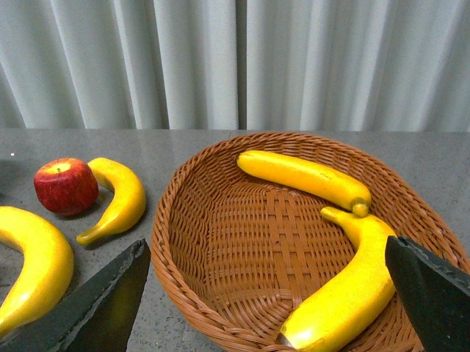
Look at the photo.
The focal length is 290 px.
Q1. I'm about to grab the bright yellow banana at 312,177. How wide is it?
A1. 4.0 cm

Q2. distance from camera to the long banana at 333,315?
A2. 20.2 cm

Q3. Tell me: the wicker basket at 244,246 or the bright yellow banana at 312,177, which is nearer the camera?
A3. the wicker basket

